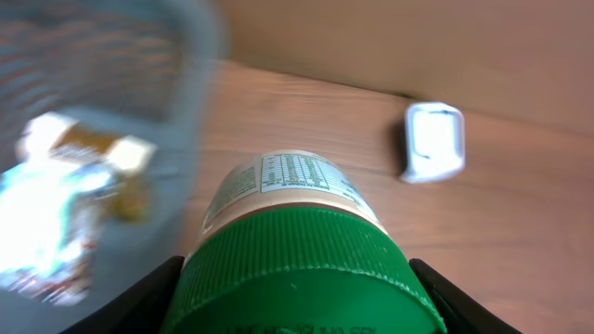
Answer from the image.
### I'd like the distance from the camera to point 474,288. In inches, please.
About 20.8 inches.

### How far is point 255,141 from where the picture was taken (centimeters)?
About 52.8 centimeters.

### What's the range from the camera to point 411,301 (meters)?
About 0.065 meters.

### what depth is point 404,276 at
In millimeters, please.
About 68 millimeters.

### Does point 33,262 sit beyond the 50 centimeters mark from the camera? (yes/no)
No.

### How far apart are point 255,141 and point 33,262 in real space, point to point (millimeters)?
About 333 millimeters.

